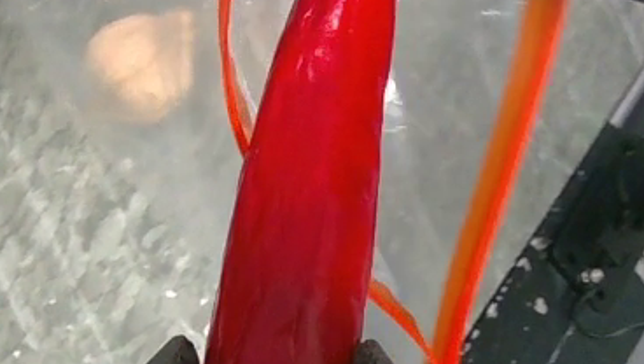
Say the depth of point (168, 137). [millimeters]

about 390 mm

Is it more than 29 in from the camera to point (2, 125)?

no

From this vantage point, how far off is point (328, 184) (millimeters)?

about 141 mm

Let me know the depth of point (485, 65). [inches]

about 19.7 in

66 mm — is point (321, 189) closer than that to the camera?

no

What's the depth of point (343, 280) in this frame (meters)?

about 0.136 m

